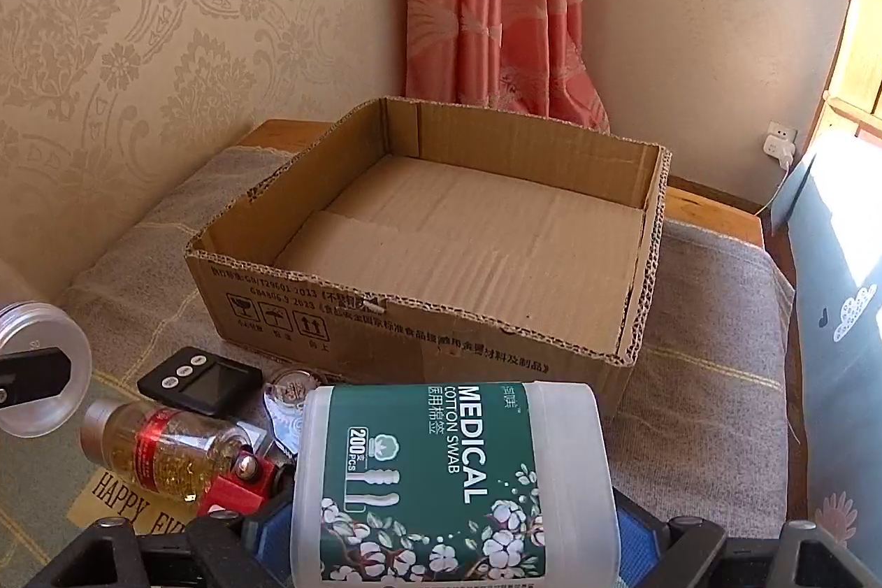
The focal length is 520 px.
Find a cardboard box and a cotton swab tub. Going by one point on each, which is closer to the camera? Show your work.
Cardboard box: pixel (449, 282), depth ≈ 33.5 cm
Cotton swab tub: pixel (452, 492), depth ≈ 11.4 cm
Depths: 11.4 < 33.5
Answer: cotton swab tub
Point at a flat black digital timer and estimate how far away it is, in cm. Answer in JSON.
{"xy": [200, 384], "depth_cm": 28.6}
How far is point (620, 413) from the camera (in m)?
0.292
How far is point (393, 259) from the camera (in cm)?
34.7
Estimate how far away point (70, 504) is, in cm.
24.6
